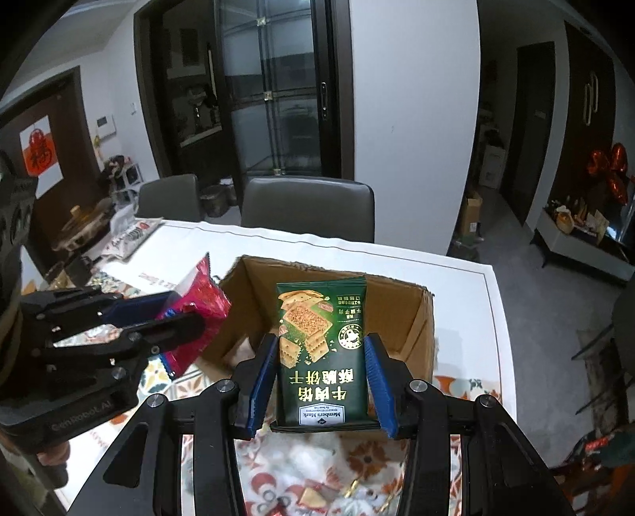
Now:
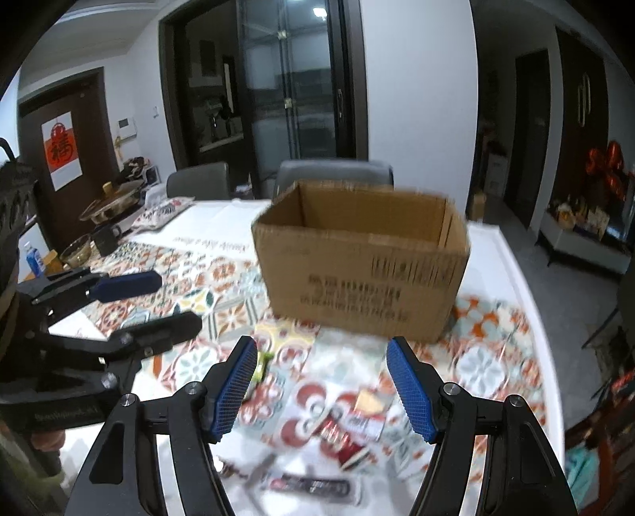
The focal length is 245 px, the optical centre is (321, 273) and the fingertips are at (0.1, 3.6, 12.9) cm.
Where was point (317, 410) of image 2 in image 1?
[269, 497]
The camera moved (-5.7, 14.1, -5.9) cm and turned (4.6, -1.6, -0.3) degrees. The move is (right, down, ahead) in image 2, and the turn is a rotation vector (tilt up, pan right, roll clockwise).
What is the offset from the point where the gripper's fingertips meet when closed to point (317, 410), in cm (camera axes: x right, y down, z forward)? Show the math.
In image 1: (269, 497)
Lens distortion: too large to triangulate
Estimated depth ≈ 24.1 cm
Right of the camera ≈ -0.4 cm
Down from the camera ≈ 15.2 cm
Offset = (right, down, depth) - fingertips = (-0.4, 15.2, 24.1) - (0.1, 3.6, 12.9) = (-0.5, 11.6, 11.2) cm
Between the fingers? no
